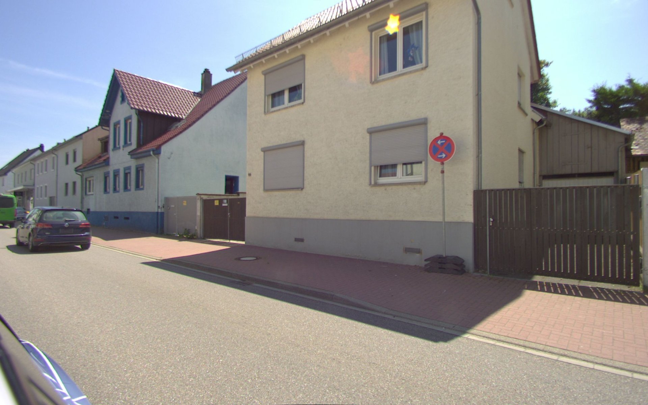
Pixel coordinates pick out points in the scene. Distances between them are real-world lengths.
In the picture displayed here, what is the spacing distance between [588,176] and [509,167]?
343 inches

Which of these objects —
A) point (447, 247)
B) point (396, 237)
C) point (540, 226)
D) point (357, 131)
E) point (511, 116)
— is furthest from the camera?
point (511, 116)

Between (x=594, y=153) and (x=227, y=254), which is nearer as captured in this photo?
(x=227, y=254)

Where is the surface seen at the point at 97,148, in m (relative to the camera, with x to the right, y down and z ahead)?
(-18.47, -4.28, 28.05)

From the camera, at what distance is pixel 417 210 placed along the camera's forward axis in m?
8.20

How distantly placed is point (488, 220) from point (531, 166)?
23.0 ft

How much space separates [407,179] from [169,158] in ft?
46.1

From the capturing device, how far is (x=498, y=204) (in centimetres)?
706

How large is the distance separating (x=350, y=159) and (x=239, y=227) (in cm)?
600

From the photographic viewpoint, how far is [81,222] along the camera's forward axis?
1156cm

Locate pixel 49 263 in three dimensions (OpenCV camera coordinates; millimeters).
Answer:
(-7475, 1681, 9338)

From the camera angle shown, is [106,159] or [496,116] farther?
[106,159]

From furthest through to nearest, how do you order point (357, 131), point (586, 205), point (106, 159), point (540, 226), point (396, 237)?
point (106, 159) → point (357, 131) → point (396, 237) → point (540, 226) → point (586, 205)

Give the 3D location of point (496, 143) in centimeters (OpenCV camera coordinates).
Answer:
(462, -147, 874)

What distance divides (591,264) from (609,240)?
500 mm

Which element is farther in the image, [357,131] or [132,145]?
[132,145]

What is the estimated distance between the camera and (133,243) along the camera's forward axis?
14.6 metres

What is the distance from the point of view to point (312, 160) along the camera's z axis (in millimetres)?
10505

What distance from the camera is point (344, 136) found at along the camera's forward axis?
31.8ft

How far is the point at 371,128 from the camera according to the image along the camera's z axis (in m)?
8.99

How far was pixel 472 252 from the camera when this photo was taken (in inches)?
286

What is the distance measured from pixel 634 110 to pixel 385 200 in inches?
660

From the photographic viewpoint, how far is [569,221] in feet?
20.5
